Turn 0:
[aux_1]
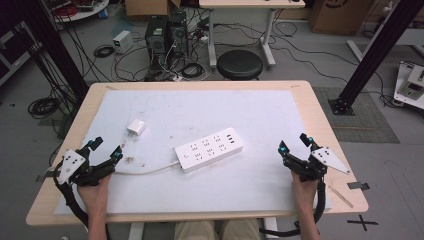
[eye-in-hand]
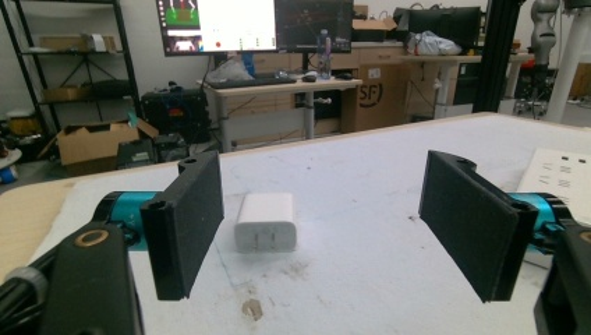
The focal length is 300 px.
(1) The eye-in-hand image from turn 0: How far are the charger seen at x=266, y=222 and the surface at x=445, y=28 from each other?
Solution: 297 centimetres.
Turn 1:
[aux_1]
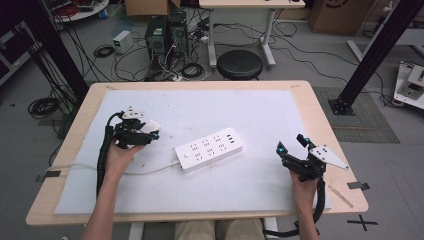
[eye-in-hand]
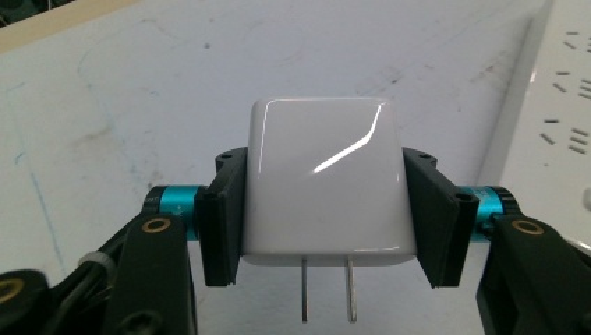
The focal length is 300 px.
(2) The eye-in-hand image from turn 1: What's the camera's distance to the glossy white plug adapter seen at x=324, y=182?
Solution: 10 centimetres.
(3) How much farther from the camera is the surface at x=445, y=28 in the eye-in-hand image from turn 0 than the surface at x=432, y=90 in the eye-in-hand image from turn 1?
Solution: 237 centimetres.
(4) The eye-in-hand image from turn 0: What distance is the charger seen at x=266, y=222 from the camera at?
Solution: 22 centimetres.
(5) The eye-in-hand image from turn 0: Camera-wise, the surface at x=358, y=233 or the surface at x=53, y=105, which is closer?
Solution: The surface at x=358, y=233.
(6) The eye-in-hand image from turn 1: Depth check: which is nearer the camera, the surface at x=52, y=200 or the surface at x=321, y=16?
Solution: The surface at x=52, y=200.
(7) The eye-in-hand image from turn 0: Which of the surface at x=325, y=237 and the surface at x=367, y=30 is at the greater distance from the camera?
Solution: The surface at x=367, y=30.
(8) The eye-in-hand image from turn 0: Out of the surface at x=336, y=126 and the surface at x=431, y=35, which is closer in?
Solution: The surface at x=431, y=35.
